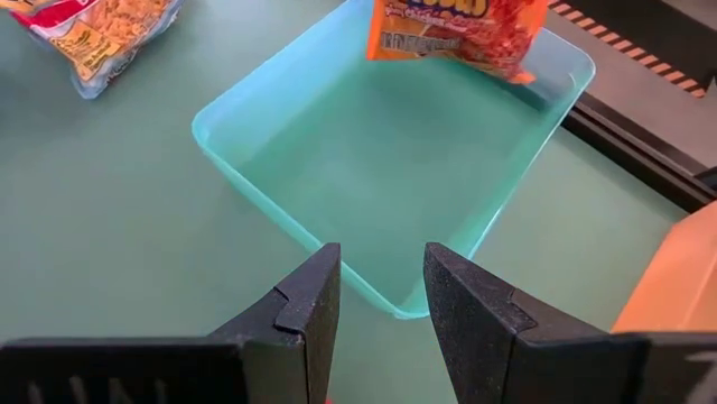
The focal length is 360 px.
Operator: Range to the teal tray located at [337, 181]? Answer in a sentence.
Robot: Relative to the camera, the teal tray located at [337, 181] sits at a depth of 29.0 cm.
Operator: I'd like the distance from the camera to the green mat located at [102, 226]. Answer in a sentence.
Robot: The image puts the green mat located at [102, 226] at a depth of 25.5 cm.
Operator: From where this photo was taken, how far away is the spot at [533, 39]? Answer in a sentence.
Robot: The spot at [533, 39] appears at a camera distance of 29.6 cm.
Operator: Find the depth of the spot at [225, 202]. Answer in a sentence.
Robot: The estimated depth of the spot at [225, 202] from the camera is 27.2 cm.
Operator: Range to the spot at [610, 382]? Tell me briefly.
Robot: The depth at the spot at [610, 382] is 3.9 cm.
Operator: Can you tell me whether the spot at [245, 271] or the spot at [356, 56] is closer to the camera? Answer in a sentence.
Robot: Of the spot at [245, 271] and the spot at [356, 56], the camera is closer to the spot at [245, 271].
